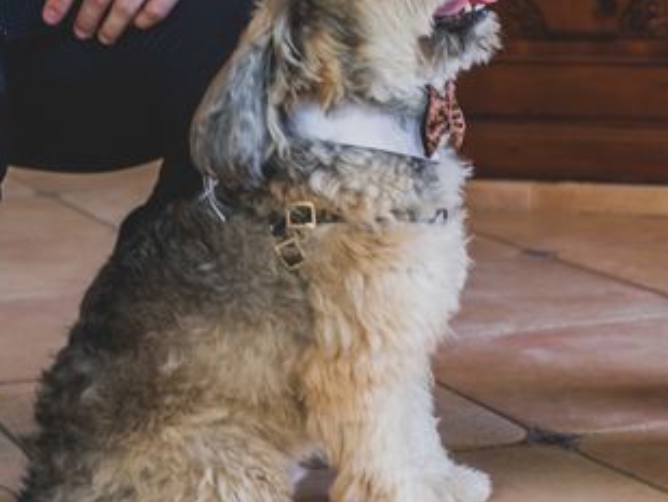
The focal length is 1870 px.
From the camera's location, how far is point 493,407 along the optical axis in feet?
8.56

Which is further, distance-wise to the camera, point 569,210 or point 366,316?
point 569,210

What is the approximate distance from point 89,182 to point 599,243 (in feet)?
5.10

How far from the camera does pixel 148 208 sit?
235 cm

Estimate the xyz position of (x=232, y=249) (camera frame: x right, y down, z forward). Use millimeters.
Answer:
(-106, -1, 1964)

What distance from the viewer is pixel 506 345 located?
296 centimetres

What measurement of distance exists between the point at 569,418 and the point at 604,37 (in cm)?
193

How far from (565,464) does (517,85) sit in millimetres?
2146

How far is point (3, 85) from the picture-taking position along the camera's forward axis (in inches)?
91.6

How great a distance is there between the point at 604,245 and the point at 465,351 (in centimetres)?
98

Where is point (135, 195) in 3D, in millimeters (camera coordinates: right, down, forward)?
(-486, -134, 4603)

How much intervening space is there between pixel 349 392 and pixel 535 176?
2514 mm

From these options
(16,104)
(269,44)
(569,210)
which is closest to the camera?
(269,44)

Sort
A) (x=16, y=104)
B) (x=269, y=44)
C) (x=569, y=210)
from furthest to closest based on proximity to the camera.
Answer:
1. (x=569, y=210)
2. (x=16, y=104)
3. (x=269, y=44)

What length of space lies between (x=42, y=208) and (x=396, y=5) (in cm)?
261

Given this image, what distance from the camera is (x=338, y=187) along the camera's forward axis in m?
1.94

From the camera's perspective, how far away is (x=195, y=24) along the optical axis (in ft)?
7.71

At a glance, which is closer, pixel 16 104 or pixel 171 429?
pixel 171 429

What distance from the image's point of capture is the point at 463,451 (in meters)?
2.41

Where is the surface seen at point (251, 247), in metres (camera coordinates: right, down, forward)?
(-0.09, 0.00, 1.96)

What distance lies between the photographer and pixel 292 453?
2029mm

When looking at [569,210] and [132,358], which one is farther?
[569,210]

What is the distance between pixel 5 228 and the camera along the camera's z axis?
419cm
